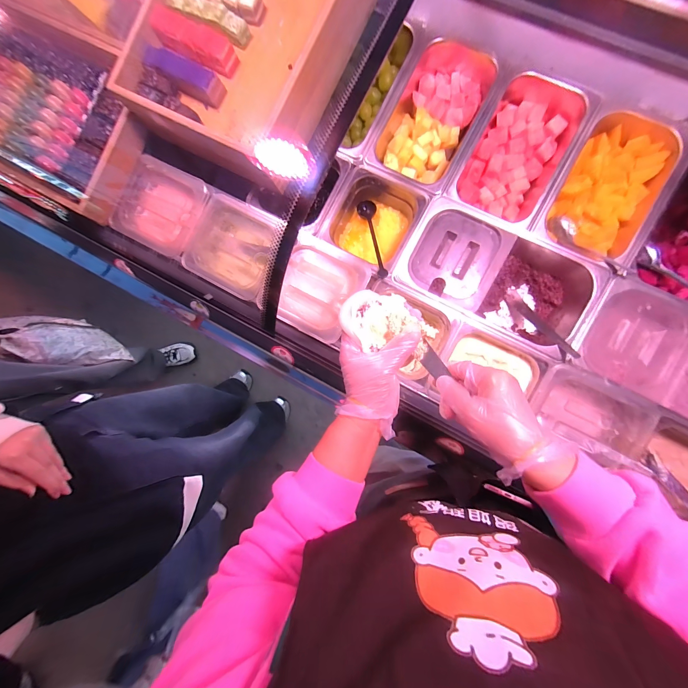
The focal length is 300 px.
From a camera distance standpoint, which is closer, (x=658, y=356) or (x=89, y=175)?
(x=658, y=356)

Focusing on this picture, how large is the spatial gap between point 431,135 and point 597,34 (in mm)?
259

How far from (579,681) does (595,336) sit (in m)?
0.497

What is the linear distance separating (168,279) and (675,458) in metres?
1.007

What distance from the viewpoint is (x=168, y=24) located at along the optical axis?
50.3 centimetres

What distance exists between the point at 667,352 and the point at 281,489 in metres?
0.659

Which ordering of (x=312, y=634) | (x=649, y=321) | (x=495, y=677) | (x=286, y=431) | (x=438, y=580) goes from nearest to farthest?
(x=495, y=677), (x=312, y=634), (x=438, y=580), (x=649, y=321), (x=286, y=431)

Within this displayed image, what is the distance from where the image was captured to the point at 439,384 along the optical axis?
0.357m

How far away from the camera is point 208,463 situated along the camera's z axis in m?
0.685

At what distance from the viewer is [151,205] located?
64.0cm

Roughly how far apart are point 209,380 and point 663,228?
65.04 inches

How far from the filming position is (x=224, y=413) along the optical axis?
1238 mm

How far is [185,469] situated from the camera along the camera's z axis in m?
0.625

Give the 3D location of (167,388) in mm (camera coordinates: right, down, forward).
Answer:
(-532, 136, 910)

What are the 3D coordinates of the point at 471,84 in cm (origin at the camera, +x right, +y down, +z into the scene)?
(24.0, -48.9, 57.0)

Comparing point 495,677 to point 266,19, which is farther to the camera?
point 266,19

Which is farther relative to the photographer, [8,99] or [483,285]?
[8,99]

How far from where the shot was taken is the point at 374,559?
9.98 inches

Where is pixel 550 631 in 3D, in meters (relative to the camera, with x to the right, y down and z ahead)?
(0.129, 0.180, 0.189)

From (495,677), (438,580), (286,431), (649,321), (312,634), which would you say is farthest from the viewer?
(286,431)

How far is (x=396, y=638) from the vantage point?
0.635 feet

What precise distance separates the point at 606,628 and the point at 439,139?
0.703 m

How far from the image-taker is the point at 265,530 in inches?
13.01
